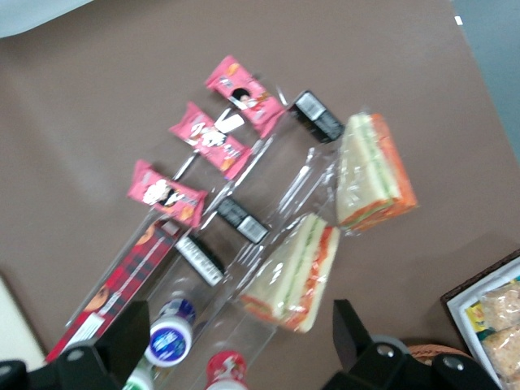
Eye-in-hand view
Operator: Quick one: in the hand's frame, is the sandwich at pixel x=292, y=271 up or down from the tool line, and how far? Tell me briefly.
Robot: Shift 5 cm down.
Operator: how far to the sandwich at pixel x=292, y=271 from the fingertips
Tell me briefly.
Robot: The gap is 19 cm.
